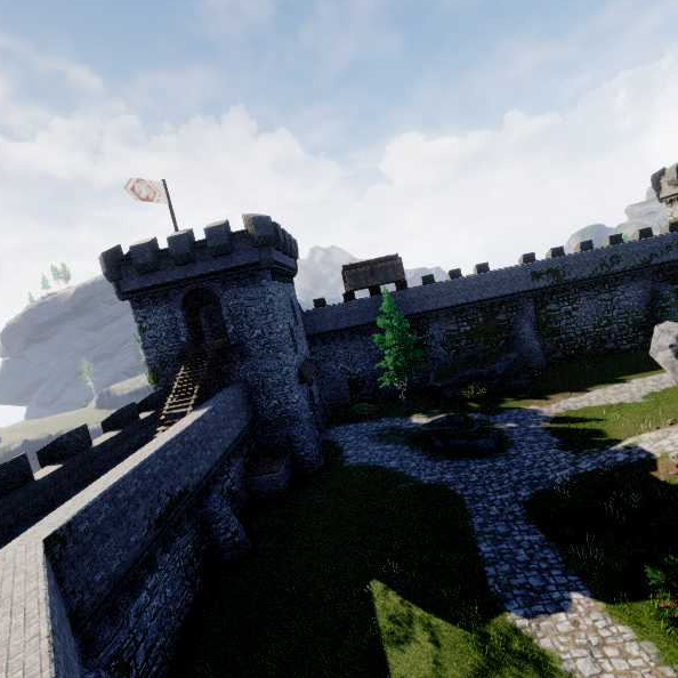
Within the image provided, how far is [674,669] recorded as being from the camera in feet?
30.1

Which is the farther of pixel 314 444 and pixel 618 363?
pixel 618 363

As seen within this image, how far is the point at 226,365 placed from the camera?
980 inches

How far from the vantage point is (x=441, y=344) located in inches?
1502

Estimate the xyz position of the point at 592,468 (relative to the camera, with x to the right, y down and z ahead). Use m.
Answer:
(11.04, 5.66, 16.11)

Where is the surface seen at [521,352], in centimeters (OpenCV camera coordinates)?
(1808, 134, 3683)

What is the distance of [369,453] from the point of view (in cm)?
2488

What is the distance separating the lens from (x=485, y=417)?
2679cm

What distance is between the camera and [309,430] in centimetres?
2513

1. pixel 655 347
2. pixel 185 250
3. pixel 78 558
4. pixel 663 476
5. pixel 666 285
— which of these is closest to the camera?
pixel 78 558

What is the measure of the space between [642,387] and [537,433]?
10316 millimetres

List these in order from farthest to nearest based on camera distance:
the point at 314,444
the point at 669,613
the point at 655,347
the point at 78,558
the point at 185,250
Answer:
the point at 314,444 → the point at 185,250 → the point at 655,347 → the point at 669,613 → the point at 78,558

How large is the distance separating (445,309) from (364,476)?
2129 centimetres

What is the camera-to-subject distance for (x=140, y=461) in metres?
12.6

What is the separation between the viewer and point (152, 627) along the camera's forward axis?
12.1 meters

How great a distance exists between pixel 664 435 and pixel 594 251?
1034 inches

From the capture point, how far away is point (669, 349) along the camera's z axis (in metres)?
18.3

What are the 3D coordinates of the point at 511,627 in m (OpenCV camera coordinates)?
(5.23, 8.76, 11.11)

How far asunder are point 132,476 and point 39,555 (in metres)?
4.17

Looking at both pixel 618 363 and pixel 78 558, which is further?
pixel 618 363

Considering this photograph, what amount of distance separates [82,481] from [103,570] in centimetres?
612

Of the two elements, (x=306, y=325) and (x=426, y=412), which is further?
(x=306, y=325)

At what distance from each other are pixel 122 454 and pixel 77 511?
8.31 metres
